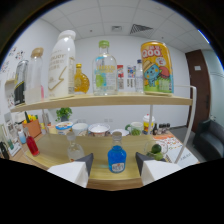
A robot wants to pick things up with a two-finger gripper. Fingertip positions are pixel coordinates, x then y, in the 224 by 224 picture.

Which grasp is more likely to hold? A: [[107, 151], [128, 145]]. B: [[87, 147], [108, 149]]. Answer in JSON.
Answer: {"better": "A", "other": "misses"}

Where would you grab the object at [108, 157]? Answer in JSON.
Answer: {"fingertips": [[105, 148], [127, 148]]}

